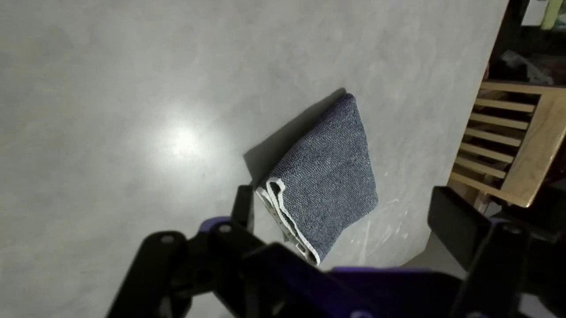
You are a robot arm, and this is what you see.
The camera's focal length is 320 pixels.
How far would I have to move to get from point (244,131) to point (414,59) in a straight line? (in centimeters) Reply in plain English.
The estimated distance from point (414,59) to point (244,131) is 39.0 centimeters.
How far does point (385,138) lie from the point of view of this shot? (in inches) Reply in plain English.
In camera coordinates, point (385,138) has a depth of 26.1 inches.
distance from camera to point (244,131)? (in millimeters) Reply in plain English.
The camera sees point (244,131) at a depth of 434 millimeters.
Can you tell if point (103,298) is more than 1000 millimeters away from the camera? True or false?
False.
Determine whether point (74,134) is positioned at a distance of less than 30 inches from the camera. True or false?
True.
